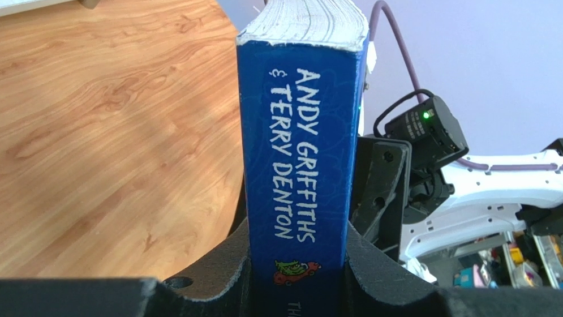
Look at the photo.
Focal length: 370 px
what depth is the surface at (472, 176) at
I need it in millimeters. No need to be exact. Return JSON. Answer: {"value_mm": 408}
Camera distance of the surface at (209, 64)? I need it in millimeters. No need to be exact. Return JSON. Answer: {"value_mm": 680}
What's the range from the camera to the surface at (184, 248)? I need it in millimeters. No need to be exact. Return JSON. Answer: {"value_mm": 471}
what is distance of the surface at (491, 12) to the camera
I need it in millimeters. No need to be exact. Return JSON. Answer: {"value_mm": 662}
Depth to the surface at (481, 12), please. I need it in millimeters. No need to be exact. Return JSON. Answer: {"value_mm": 668}
